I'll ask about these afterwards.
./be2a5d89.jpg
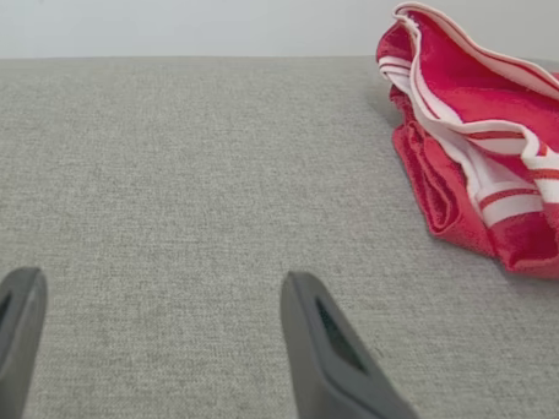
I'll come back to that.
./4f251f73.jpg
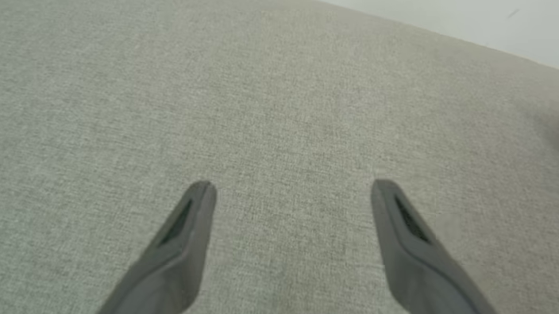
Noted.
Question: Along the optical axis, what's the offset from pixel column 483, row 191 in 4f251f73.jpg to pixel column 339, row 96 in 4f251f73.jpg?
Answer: 36 millimetres

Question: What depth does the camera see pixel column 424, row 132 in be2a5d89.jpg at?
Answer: 286 millimetres

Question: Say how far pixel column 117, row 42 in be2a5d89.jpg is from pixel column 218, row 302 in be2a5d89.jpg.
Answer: 437 millimetres

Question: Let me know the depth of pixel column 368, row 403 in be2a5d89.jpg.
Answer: 78 millimetres

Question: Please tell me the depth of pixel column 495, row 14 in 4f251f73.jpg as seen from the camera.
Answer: 558 millimetres

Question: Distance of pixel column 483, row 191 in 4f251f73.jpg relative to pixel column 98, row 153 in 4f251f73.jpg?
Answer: 198 millimetres

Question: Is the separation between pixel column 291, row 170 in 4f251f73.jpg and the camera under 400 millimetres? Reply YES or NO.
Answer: YES

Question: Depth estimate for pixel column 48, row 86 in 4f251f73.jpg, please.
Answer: 209 millimetres

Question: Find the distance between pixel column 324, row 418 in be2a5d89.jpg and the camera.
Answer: 83 millimetres

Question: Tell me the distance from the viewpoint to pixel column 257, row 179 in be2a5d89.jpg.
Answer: 266 millimetres

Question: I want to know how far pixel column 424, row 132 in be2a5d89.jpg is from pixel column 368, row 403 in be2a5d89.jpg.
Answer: 222 millimetres

